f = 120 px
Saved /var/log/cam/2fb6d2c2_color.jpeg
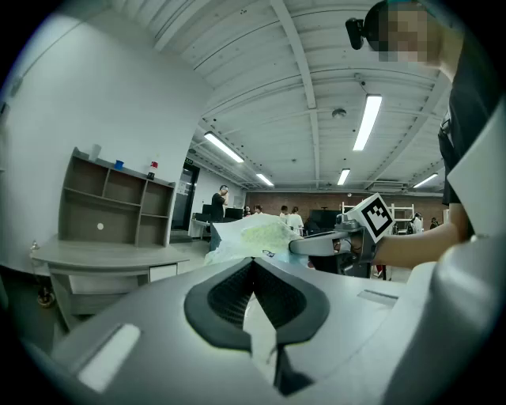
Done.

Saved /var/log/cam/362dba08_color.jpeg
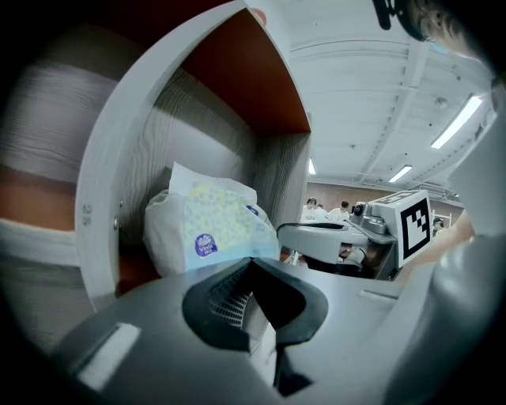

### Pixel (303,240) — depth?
13 centimetres

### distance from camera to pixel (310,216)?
246 centimetres

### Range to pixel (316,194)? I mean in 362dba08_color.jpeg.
444 centimetres

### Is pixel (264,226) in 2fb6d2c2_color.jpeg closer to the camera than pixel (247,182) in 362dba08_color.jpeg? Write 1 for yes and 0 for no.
1

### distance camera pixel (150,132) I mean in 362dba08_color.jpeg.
11 centimetres

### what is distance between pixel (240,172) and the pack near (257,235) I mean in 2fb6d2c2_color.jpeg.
451 centimetres

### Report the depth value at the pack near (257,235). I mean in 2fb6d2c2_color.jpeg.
20 centimetres

